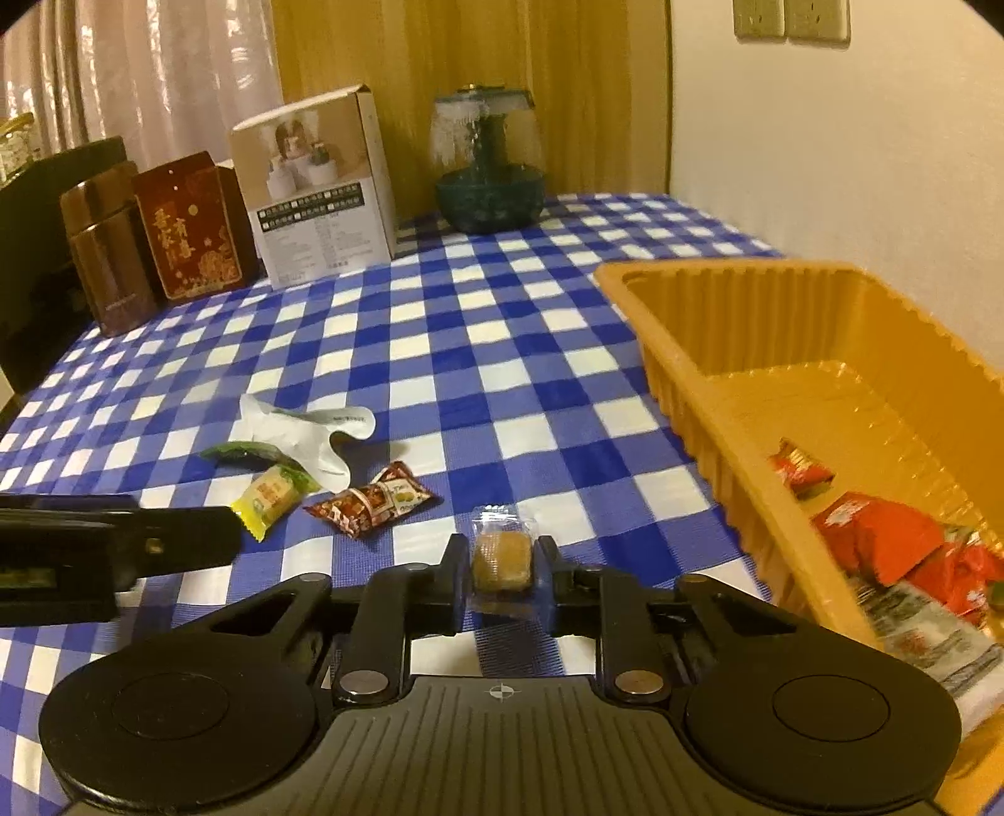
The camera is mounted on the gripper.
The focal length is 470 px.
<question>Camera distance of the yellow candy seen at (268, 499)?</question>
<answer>20.7 centimetres</answer>
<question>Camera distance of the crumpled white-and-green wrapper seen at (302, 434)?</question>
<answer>21.9 centimetres</answer>
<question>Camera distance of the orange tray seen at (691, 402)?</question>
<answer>14.9 centimetres</answer>
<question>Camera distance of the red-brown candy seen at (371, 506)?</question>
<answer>19.1 centimetres</answer>
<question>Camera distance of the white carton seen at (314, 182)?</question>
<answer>37.5 centimetres</answer>
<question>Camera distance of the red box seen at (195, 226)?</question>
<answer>39.4 centimetres</answer>
